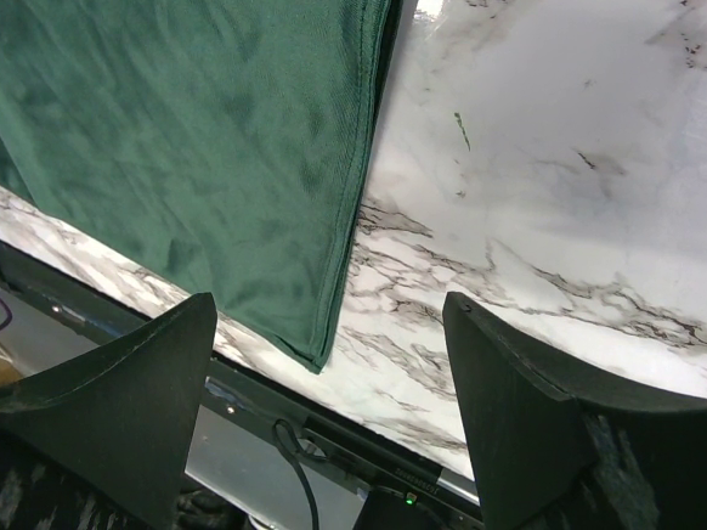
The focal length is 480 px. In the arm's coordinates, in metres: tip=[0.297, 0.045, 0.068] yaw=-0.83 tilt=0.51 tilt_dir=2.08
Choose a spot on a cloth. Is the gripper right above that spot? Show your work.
Cloth: pixel (180, 97)
Where the gripper would land: (399, 203)
Gap right in the picture ≈ -0.102 m
Gap up in the picture ≈ 0.022 m
Picture right, in the arm's axes = (cos(yaw), sin(yaw)) = (cos(-0.83), sin(-0.83)) = (0.675, -0.738)
Picture up, in the arm's axes = (-sin(yaw), cos(yaw)) = (0.738, 0.675)
Move = gap right * picture right + gap up * picture up = -0.102 * (0.675, -0.738) + 0.022 * (0.738, 0.675) = (-0.053, 0.090) m
New position = tip + move = (0.297, 0.045) + (-0.053, 0.090) = (0.244, 0.135) m
Length of the move = sqrt((-0.053)^2 + 0.090^2) = 0.104 m
Lined up (within 0.02 m)? 0.104 >= 0.02, so no
